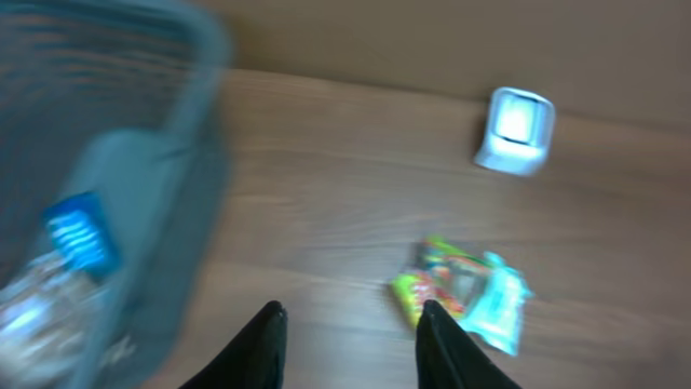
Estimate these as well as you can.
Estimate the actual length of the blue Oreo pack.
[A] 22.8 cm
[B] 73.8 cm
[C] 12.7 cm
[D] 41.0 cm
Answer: [C]
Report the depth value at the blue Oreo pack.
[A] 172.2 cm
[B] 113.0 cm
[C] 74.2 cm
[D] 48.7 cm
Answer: [D]
